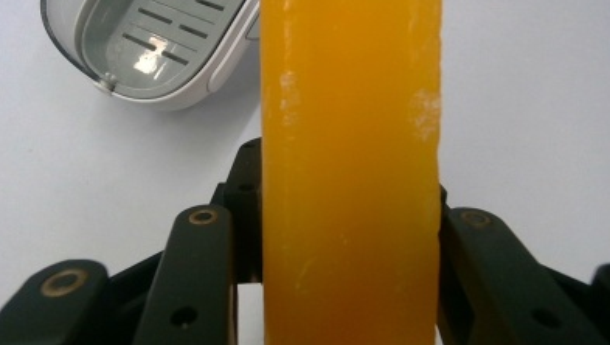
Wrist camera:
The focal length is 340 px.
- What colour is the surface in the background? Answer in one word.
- White
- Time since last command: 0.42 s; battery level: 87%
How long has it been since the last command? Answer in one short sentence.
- It has been 0.42 s since the last command.
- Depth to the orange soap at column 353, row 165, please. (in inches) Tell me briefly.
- 2.7 in.
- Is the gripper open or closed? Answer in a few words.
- Closed around something
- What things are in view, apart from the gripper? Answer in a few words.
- An orange bar and a slotted dish
